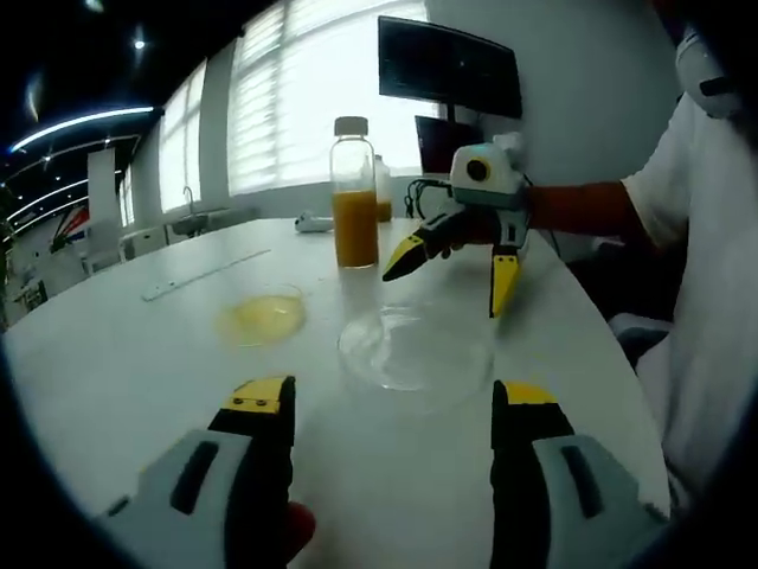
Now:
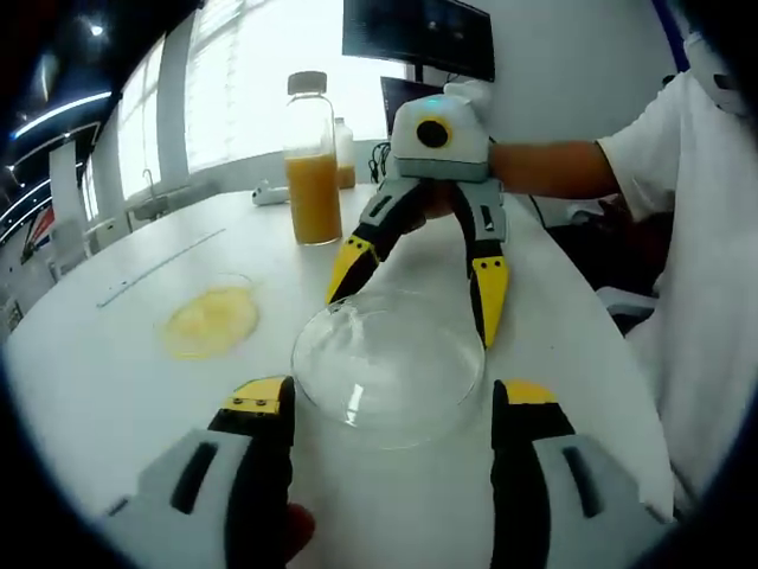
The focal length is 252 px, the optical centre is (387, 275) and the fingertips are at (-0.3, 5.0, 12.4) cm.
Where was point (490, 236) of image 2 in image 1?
[511, 243]
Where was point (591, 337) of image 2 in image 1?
[590, 345]
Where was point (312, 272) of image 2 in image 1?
[352, 289]
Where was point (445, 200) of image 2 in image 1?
[482, 226]
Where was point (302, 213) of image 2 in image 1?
[345, 240]
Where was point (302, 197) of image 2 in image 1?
[345, 225]
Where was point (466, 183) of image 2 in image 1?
[501, 209]
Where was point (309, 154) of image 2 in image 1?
[352, 189]
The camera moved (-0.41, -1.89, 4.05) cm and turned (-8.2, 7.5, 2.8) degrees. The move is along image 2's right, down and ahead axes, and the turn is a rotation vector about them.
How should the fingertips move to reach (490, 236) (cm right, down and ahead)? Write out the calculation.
In image 1: (511, 243)
Lens distortion: too large to triangulate
Depth ≈ 16.6 cm
Right of the camera ≈ 7.3 cm
Down from the camera ≈ -2.7 cm
From the fingertips = (right, down, depth) − fingertips = (7.3, -2.7, 16.6) − (-0.3, 5.0, 12.4) = (7.6, -7.7, 4.2) cm
If I closed now, would that point be between the fingertips? no
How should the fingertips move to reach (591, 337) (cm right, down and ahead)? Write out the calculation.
In image 1: (590, 345)
Lens distortion: significant, but it mostly cancels in the depth
Without the rotation = (590, 345) rotated by (8.2, -7.5, -2.8) degrees = (538, 295)
Parallax in x = 538 − 591 = -53 px
Pixels from centre = 538 − 387 = 151 px
Depth = (focal length × move right − pixels from centre × move ahead) / parallax = (252 × (-0.41) − 151 × 4.05) / (-53) = (-103.32 − 611.55) / (-53) = -714.87 / (-53) = 13.5 cm
Right of the camera ≈ 15.0 cm
Down from the camera ≈ 4.6 cm
From the fingertips = (right, down, depth) − fingertips = (15.0, 4.6, 13.5) − (-0.3, 5.0, 12.4) = (15.3, -0.4, 1.1) cm
If I closed now, would that point be between the fingertips? no
